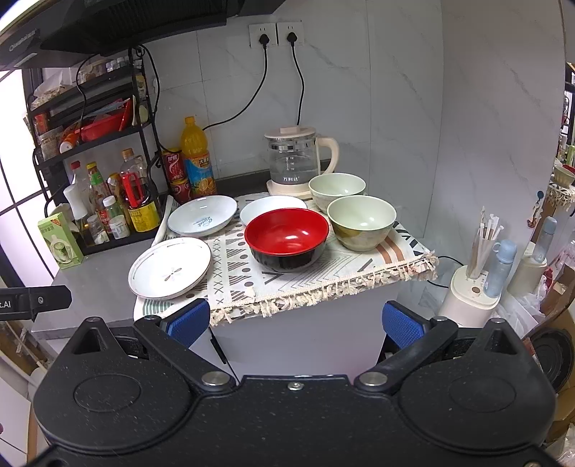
the orange juice bottle @ <197, 161> depth:
0.732 m
distance from camera to the red-and-black bowl @ <286, 238>:
0.581 m
Euclidean distance the lettered plate @ <202, 215> to the flower plate @ <169, 268>:
0.235 m
farther-by the spot at <255, 67> vs the patterned cloth @ <287, 283>:
0.197 m
farther from lens, the lettered plate @ <202, 215> or the flower plate @ <169, 268>:
The lettered plate
